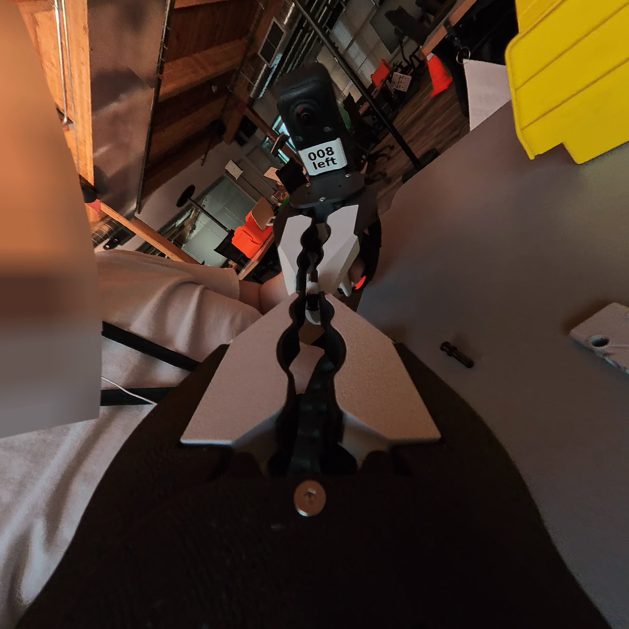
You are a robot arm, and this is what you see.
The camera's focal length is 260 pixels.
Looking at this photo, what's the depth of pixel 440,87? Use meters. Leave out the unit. 3.710
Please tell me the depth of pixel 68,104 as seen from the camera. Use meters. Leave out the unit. 2.978
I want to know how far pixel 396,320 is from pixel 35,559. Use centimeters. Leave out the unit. 33.3
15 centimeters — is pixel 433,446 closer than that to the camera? yep
